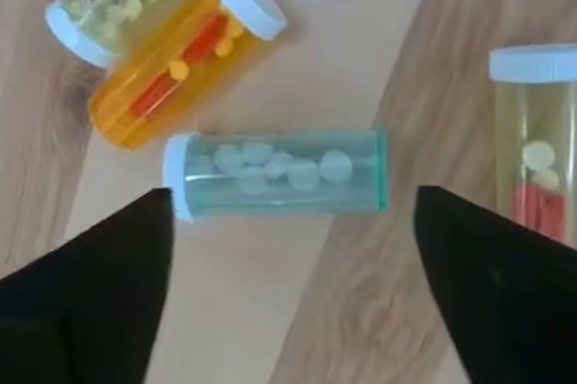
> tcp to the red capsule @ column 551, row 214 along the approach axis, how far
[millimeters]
32 mm
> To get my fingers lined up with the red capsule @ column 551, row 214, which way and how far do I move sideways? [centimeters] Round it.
Right 7 cm
